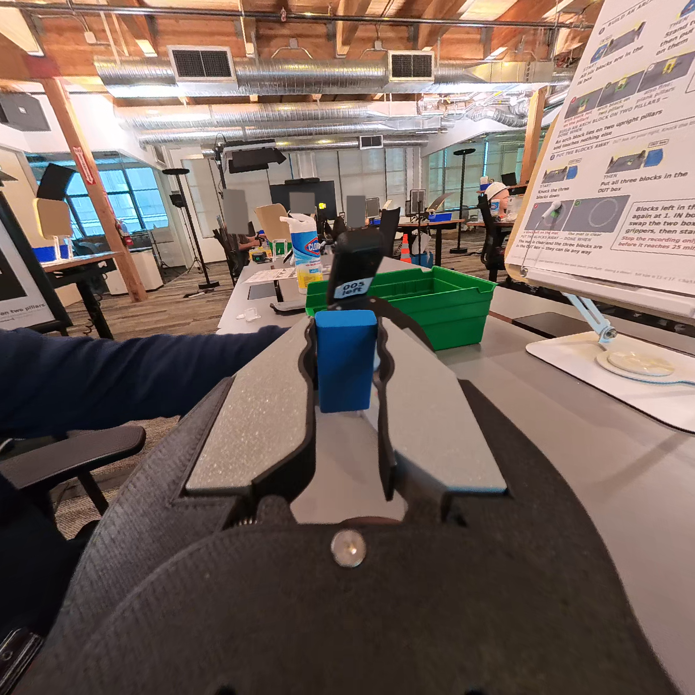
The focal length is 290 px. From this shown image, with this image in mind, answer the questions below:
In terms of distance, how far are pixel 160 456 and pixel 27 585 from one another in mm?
361

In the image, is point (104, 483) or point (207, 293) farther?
point (207, 293)

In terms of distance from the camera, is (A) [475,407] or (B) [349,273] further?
(B) [349,273]

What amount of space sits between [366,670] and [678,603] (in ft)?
0.822

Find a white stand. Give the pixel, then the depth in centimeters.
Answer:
(616, 363), 38.1 centimeters

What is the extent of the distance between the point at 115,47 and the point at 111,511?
536.3cm

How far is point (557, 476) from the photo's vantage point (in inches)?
2.58

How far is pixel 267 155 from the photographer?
5.115 feet

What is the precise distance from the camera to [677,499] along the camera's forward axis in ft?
0.729

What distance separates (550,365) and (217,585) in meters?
0.481

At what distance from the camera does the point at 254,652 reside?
39 mm

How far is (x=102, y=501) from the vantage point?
34.60 inches

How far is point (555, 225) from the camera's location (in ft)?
1.240

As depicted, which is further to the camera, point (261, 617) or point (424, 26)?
point (424, 26)

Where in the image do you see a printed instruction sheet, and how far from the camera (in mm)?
(616, 143), 316 mm

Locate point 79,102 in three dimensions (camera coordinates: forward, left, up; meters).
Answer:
(4.190, 3.852, 3.514)

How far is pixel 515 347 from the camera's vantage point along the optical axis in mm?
472

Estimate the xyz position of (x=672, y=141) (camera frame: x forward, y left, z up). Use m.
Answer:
(0.271, -0.302, 0.192)

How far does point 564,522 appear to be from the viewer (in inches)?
2.26
